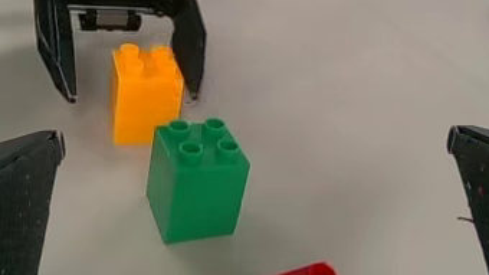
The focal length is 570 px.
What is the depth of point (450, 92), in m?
0.41
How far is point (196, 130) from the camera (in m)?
0.24
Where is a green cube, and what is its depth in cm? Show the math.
Location: (199, 166)
Endpoints: (196, 125), (201, 238)
Size in pixels = sqrt((201 - 196)**2 + (238 - 125)**2) = 113 px
True size ~ 4.7 cm
Depth = focal length * true size / size in pixels = 570 * 4.7 / 113 = 23.7 cm
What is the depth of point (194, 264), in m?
0.23
